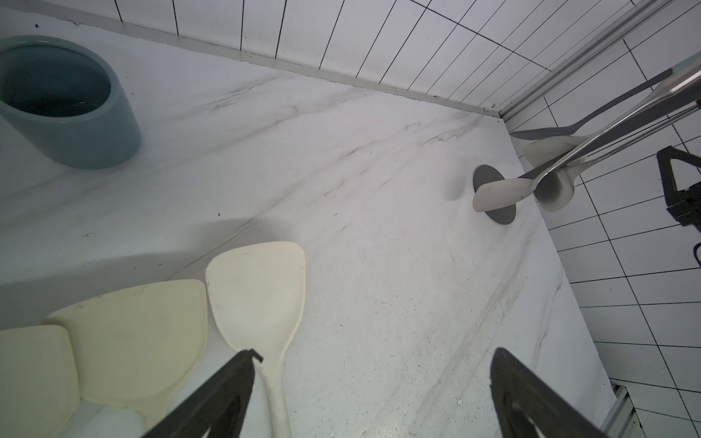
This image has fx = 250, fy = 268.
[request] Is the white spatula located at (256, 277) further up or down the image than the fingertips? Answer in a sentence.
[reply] In the image, the white spatula located at (256, 277) appears further up.
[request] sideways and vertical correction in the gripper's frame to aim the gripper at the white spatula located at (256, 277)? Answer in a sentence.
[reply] Move 0.106 metres left and 0.071 metres down.
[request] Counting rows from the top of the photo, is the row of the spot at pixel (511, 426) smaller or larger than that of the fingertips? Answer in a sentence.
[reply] The row number is larger for the spot at pixel (511, 426).
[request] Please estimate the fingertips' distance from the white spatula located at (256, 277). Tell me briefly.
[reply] Approximately 0.185 metres.
